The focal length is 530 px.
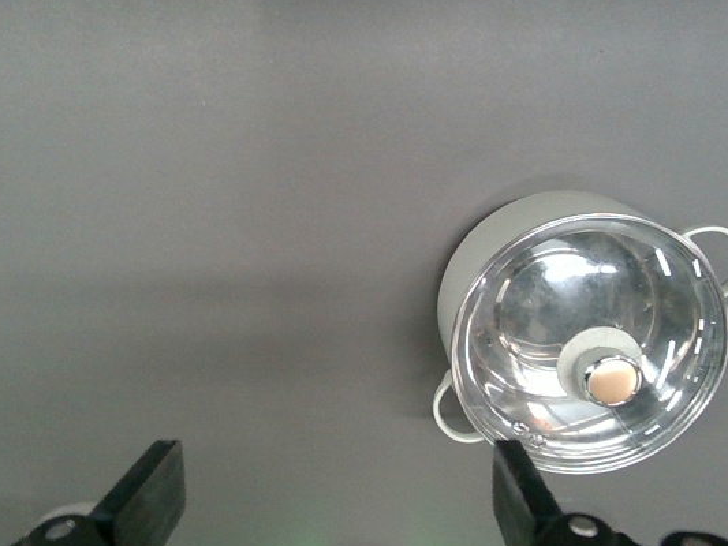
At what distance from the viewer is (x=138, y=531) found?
4.78 inches

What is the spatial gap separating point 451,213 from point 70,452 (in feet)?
1.849

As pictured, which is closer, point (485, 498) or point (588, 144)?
point (588, 144)

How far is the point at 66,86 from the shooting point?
1.789ft

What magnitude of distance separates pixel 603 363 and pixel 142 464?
0.368m

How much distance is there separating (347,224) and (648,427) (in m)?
0.353

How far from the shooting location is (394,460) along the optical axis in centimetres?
65.3

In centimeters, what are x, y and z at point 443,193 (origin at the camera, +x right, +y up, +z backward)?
(8.4, 8.5, -56.0)

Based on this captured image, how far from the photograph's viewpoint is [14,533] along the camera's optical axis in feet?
2.330

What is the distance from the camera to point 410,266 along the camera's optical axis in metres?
0.583

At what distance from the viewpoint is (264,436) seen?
2.137 feet

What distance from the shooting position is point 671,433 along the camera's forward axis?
1.564 ft

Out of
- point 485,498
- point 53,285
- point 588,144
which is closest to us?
point 588,144

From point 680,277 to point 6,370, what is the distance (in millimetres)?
754

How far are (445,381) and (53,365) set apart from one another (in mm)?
473

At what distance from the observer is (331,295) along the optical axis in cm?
59.6

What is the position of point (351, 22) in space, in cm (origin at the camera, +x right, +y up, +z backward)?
(-1.2, 24.6, -51.6)

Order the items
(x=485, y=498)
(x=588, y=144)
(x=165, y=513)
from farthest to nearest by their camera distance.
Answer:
(x=485, y=498) > (x=588, y=144) > (x=165, y=513)

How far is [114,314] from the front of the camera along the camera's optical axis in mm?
615

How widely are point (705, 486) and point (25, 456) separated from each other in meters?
0.858

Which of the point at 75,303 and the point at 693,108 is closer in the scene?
the point at 693,108

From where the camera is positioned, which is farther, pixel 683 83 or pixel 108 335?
pixel 108 335

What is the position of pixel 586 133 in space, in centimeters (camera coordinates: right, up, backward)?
(22.7, 14.3, -53.5)
